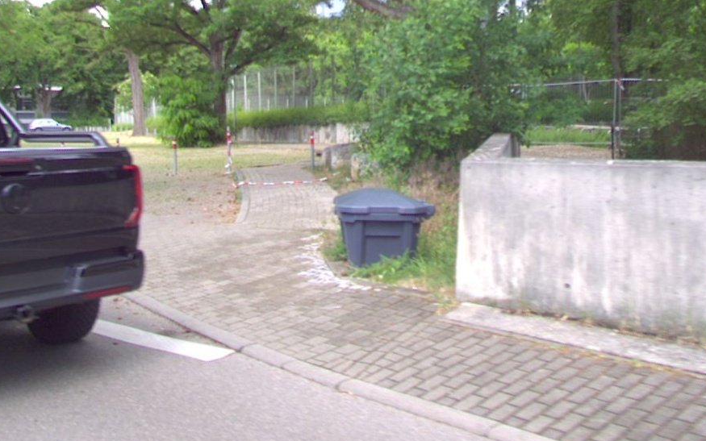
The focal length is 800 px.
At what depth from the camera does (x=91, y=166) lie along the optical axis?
4013 millimetres

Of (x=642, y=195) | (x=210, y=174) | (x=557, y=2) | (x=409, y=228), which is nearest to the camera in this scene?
(x=642, y=195)

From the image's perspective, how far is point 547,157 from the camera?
5.32 metres

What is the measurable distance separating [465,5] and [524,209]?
5178 mm

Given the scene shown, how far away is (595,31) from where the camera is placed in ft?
51.5

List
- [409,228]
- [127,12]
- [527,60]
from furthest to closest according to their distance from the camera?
[127,12] → [527,60] → [409,228]

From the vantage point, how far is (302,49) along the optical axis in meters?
32.3

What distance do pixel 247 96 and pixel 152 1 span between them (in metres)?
17.2

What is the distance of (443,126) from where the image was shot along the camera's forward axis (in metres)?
9.86

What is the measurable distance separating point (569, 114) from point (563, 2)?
8.70 feet

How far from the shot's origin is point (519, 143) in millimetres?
5574

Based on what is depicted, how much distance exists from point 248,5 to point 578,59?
22.5m

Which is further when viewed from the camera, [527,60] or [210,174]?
[210,174]

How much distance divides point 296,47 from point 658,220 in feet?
93.4

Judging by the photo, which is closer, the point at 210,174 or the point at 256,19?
the point at 210,174

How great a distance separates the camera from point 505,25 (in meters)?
11.0

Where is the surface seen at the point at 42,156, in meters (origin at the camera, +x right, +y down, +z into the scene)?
(-1.50, -0.30, 3.86)

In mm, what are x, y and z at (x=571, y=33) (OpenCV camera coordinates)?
(3905, -3242, 14157)

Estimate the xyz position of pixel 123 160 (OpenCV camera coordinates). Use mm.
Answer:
(-1226, -315, 4272)

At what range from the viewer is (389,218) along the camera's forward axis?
707 cm

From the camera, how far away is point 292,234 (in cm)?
883

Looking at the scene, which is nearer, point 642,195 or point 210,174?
point 642,195

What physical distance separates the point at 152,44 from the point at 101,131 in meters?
33.0
